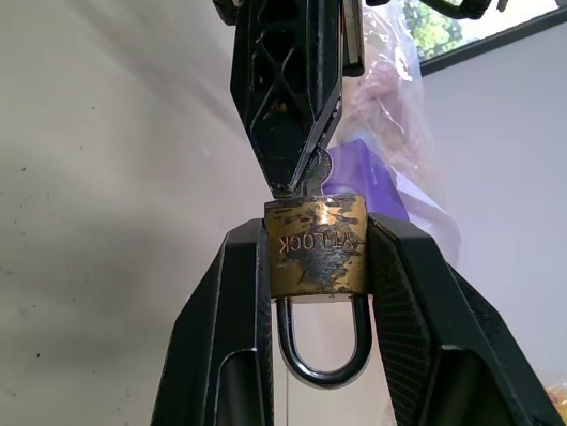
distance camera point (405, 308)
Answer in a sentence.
Point (405, 308) appears at a camera distance of 0.070 metres.
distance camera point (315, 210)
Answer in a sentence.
Point (315, 210) appears at a camera distance of 0.094 metres.
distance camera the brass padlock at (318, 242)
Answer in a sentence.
The brass padlock at (318, 242) appears at a camera distance of 0.092 metres.
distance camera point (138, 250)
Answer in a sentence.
Point (138, 250) appears at a camera distance of 0.201 metres.
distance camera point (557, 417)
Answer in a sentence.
Point (557, 417) appears at a camera distance of 0.056 metres.
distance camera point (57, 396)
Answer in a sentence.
Point (57, 396) appears at a camera distance of 0.149 metres.
